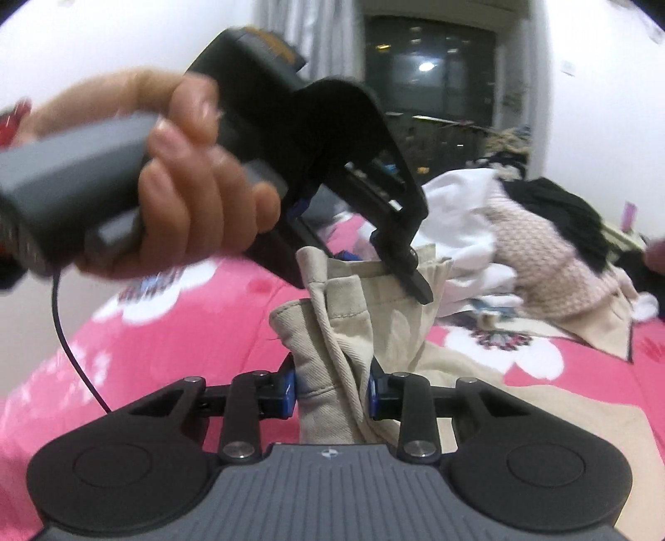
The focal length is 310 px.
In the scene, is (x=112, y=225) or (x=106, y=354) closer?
(x=112, y=225)

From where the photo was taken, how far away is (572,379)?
290mm

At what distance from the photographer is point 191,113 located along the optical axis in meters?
0.079

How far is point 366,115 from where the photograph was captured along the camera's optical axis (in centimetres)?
11.6

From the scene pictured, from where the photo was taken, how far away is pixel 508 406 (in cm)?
6.9

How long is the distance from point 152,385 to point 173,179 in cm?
26.8

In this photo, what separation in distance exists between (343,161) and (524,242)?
37.8cm

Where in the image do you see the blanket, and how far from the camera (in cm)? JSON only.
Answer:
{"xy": [166, 325], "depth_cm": 35.4}

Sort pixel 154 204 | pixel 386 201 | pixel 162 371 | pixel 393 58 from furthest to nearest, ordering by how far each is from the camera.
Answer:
pixel 393 58 → pixel 162 371 → pixel 386 201 → pixel 154 204

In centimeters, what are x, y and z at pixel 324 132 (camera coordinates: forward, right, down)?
(12.5, -0.3, -6.7)

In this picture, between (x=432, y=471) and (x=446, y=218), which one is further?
(x=446, y=218)

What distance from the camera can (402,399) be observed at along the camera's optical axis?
0.090 metres

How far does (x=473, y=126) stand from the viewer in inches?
104.59

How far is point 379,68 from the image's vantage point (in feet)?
8.787

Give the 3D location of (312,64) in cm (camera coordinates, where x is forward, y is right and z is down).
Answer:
(134.4, -9.4, -116.3)

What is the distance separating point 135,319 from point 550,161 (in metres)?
1.947

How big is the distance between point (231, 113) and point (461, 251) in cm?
33.4

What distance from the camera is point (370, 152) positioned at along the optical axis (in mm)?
129

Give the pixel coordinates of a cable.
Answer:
(64, 343)
